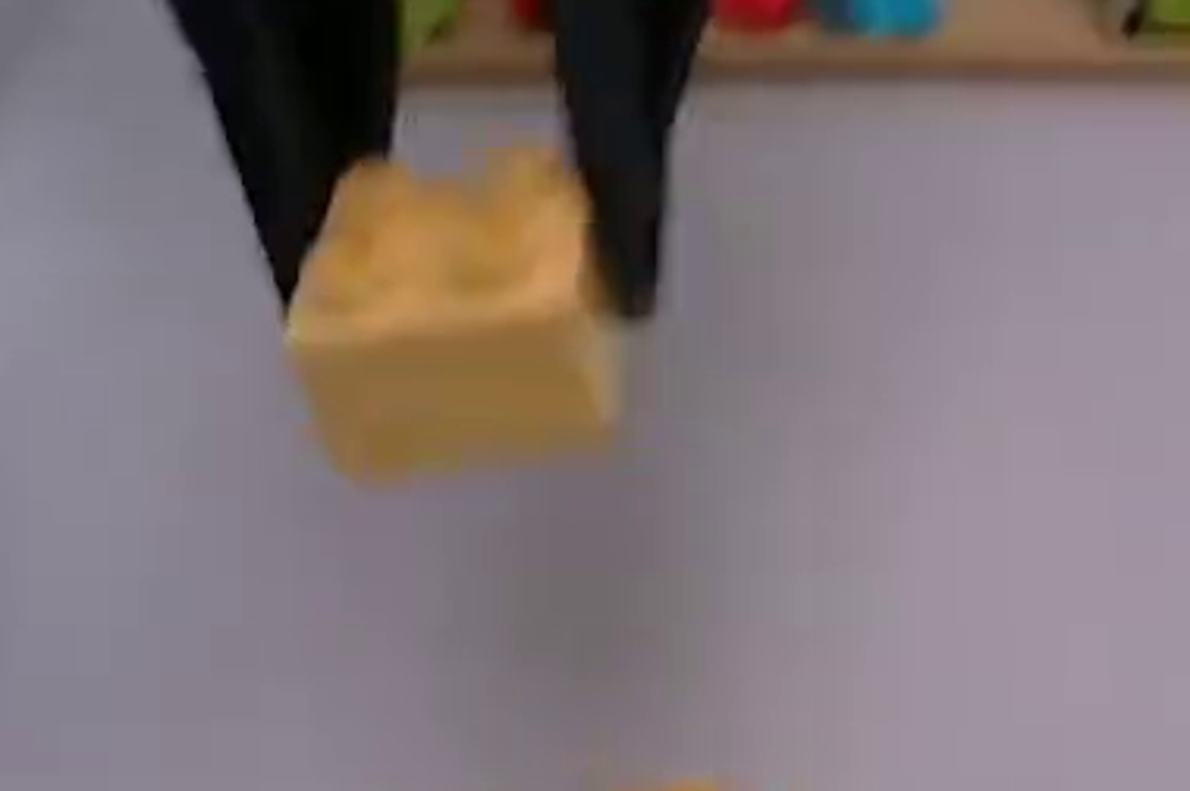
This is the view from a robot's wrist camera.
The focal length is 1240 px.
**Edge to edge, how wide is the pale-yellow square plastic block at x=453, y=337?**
Around 32 millimeters across.

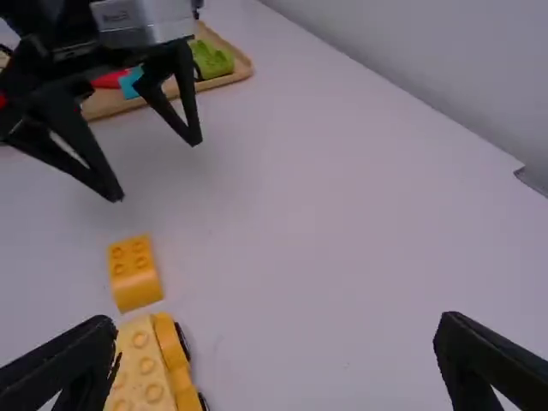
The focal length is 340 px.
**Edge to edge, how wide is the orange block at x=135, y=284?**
Around 32 millimeters across.

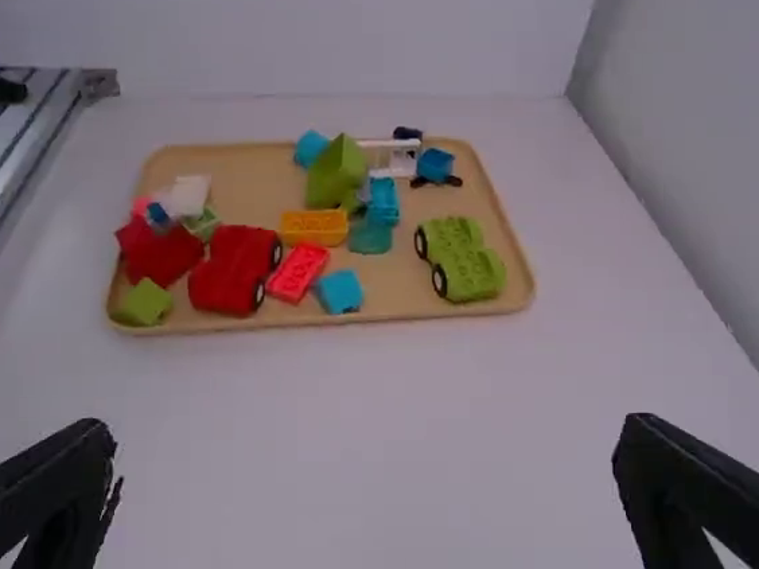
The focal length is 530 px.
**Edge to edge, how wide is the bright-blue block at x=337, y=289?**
Around 36 millimeters across.

